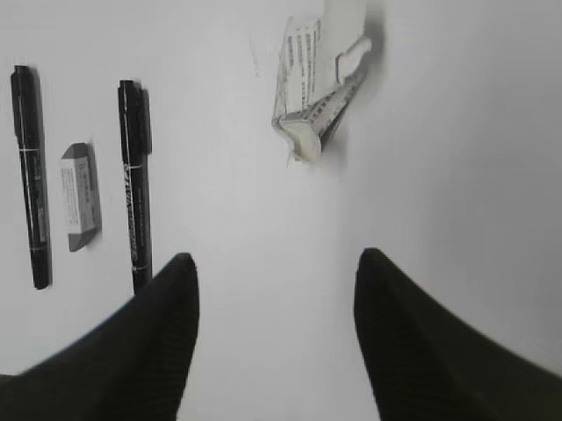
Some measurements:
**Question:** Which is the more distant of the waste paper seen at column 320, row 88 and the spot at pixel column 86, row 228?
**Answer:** The spot at pixel column 86, row 228.

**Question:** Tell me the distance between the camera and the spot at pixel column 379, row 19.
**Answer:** Approx. 8.9 in.

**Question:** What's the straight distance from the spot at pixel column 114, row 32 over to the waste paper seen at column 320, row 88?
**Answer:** Approx. 4.9 in.

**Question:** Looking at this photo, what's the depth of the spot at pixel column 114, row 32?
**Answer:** Approx. 9.8 in.

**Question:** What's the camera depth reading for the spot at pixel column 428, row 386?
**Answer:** Approx. 2.8 in.

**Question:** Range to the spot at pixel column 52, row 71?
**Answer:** Approx. 10.2 in.

